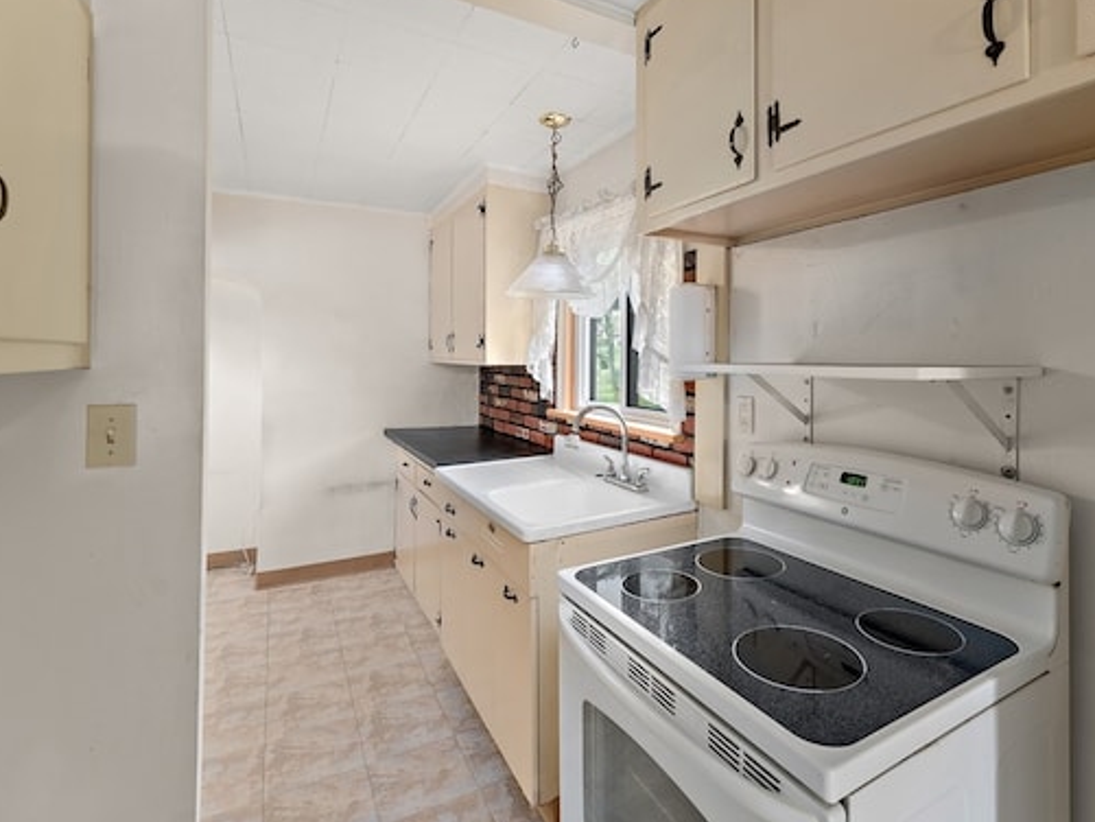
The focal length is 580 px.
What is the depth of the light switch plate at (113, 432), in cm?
115.2
